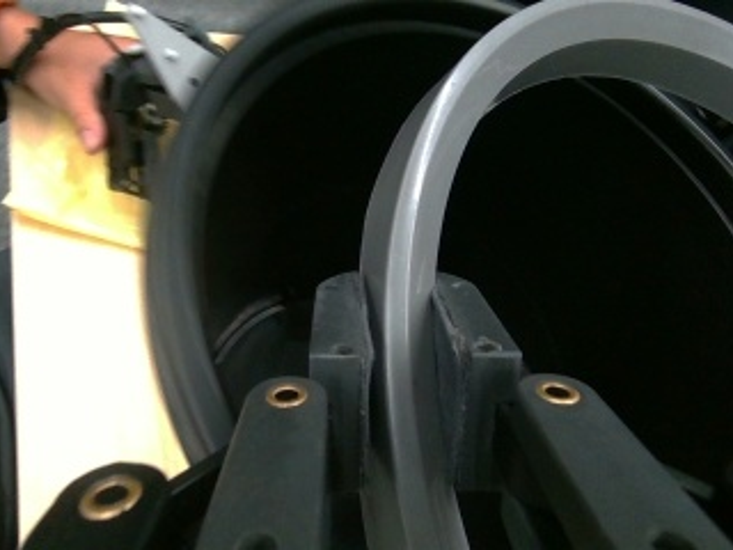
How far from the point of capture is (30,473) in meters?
0.300

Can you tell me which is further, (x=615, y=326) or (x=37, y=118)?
(x=37, y=118)

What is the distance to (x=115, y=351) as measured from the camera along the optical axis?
1.140ft

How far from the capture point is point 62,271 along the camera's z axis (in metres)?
0.358

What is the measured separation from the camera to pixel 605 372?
0.234 metres

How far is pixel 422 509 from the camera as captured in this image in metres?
0.081

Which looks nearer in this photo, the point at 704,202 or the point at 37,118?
the point at 704,202

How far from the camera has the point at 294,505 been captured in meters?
0.050

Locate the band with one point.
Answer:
(404, 264)

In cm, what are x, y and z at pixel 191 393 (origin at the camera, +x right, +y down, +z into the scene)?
(-3.8, 2.5, 10.6)

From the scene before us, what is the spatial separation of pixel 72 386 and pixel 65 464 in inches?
1.97

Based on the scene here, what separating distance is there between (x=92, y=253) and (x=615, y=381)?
0.358 m

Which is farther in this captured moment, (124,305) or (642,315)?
(124,305)

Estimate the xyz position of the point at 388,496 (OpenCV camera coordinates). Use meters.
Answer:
(0.004, 0.037, 0.083)

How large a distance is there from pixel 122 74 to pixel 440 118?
1.016 feet

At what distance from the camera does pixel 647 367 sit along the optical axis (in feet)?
0.736

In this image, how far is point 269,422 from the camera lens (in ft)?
0.204

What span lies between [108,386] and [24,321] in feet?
0.242
